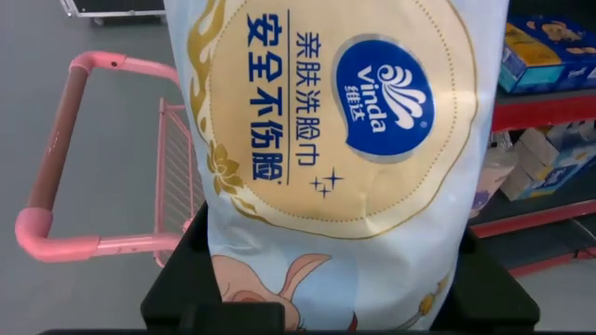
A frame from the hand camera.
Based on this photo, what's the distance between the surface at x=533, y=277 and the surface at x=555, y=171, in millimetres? around 696 mm
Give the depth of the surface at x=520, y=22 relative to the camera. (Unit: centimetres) around 47.9 cm
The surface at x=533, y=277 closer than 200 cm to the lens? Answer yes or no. yes
